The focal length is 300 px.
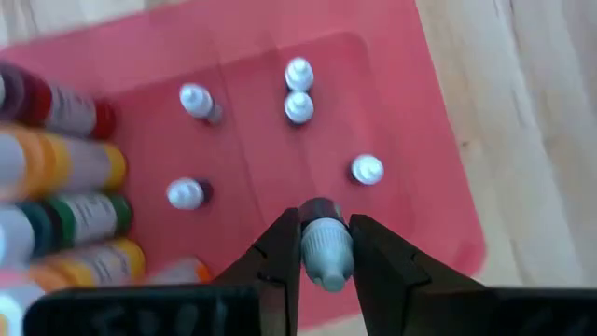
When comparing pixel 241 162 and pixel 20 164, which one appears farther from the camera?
pixel 241 162

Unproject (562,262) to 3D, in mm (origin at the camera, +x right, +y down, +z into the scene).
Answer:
(200, 70, 228)

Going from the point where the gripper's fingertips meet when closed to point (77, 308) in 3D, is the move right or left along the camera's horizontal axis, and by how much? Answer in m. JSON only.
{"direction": "left", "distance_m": 0.036}

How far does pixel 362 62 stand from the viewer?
227 millimetres

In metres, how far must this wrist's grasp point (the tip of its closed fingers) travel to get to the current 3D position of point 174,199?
0.11

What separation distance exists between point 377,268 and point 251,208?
0.15 metres

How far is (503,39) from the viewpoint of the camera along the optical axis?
0.756ft

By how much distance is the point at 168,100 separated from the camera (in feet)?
0.73

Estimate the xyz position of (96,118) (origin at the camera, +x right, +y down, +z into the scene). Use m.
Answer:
(-0.136, -0.035, 0.199)

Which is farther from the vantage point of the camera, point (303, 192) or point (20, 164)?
point (303, 192)

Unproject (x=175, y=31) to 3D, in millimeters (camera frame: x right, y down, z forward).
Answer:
(-94, -104, 224)

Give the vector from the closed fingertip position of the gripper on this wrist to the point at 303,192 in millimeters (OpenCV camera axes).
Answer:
(-8, -3, 114)

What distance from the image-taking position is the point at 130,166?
0.22m

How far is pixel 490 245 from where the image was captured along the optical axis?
227 millimetres

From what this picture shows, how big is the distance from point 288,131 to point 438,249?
14.3 centimetres

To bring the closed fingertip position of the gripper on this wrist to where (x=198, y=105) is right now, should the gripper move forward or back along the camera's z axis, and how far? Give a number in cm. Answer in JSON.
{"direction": "forward", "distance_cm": 7.3}

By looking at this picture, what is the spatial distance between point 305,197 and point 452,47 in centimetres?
16.1

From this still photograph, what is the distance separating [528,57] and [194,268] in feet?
0.96

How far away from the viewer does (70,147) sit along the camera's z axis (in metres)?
0.17

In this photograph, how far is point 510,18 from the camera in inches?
9.10

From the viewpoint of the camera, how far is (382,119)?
0.23 m

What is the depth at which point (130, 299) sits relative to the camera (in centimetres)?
3.5

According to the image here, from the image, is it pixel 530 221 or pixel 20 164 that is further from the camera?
pixel 530 221

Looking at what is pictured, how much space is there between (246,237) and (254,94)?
0.347 feet

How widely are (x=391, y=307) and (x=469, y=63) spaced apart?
0.22 m
